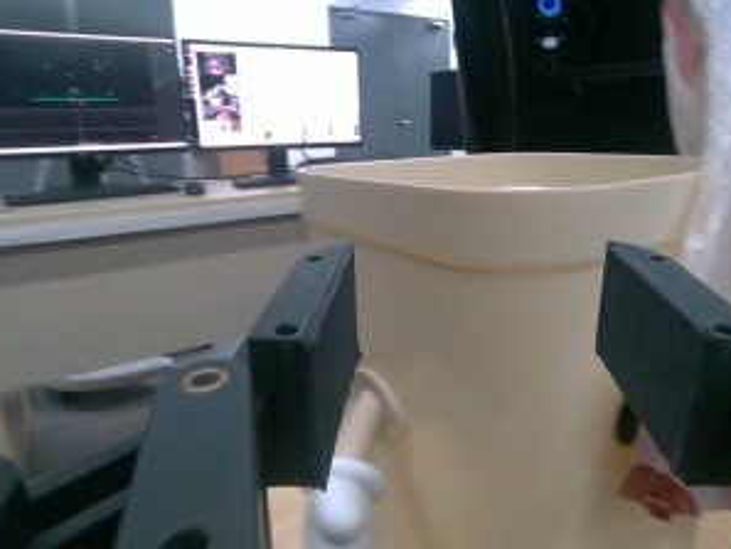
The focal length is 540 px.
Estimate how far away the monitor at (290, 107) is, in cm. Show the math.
True size ≈ 57.7 cm
Edge pixels: (190, 107), (358, 107)
Size in the image = 358 − 190 = 168 px
Distance from the camera = focal length × true size ÷ size in the image = 540 × 57.7 ÷ 168 = 185.5 cm
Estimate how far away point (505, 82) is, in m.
1.520
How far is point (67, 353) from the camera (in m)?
1.321
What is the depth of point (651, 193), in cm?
16.7
